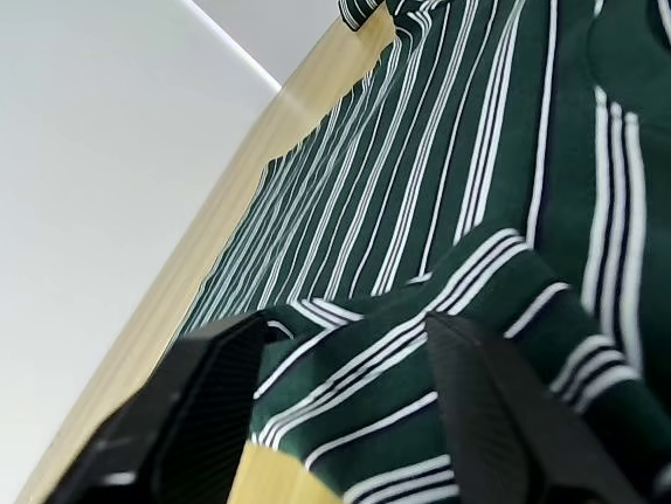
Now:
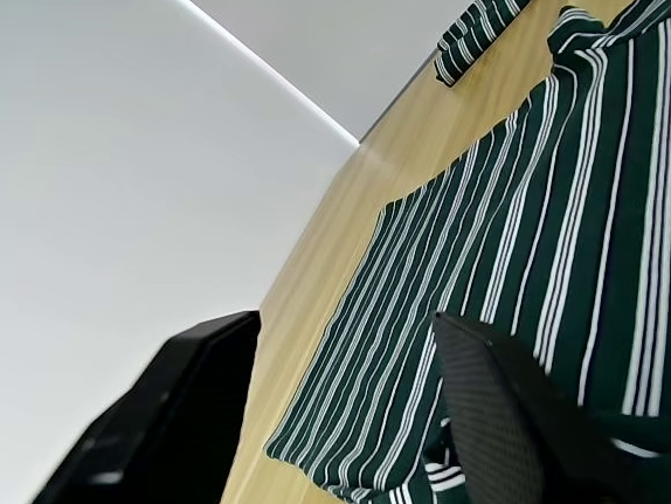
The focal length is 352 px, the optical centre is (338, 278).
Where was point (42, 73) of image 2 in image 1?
out of view
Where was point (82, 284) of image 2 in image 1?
out of view
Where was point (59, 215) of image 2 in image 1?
out of view
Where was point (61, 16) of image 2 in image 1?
out of view
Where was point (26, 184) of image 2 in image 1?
out of view
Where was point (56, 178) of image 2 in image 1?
out of view
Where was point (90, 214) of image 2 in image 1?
out of view
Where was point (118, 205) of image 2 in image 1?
out of view
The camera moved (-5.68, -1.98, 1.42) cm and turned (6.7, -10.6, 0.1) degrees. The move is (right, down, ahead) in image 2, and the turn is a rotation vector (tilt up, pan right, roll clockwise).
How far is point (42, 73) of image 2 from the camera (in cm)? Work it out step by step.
Same point in image 1: out of view, so can't triangulate
Depth ≈ 63.6 cm
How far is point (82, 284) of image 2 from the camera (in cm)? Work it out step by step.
Same point in image 1: out of view, so can't triangulate
Depth ≈ 59.0 cm
